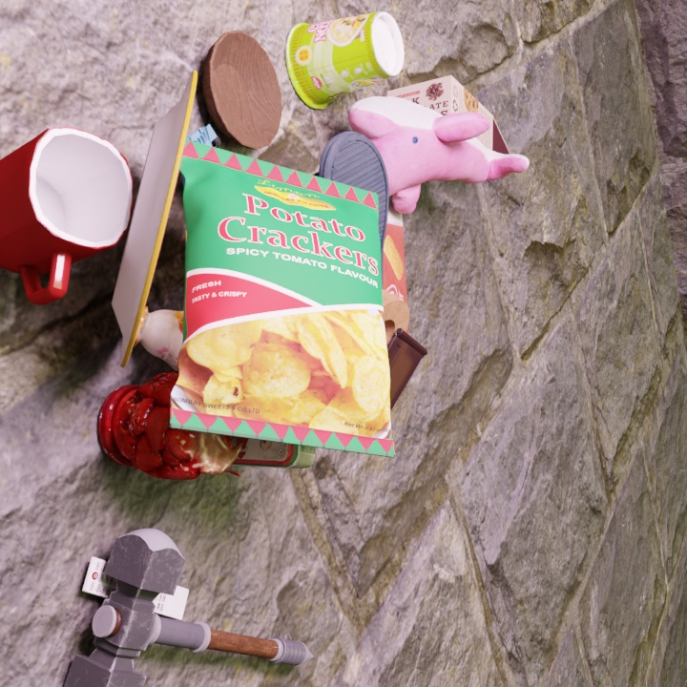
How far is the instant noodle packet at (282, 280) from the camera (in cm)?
72.4
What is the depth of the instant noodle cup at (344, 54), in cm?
99.3
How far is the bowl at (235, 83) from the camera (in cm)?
88.4
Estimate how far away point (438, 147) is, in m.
1.010
